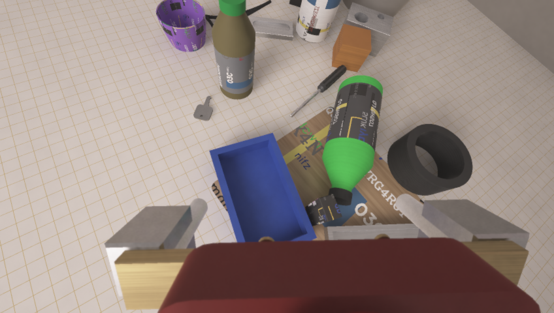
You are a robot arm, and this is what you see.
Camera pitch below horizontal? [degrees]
approx. 66 deg
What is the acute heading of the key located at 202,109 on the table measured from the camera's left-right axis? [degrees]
approx. 79 deg
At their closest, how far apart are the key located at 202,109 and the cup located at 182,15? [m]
approx. 0.099m
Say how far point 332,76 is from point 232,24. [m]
approx. 0.206m
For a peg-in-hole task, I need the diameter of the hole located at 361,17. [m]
approx. 0.028m
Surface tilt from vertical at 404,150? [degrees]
approx. 1 deg
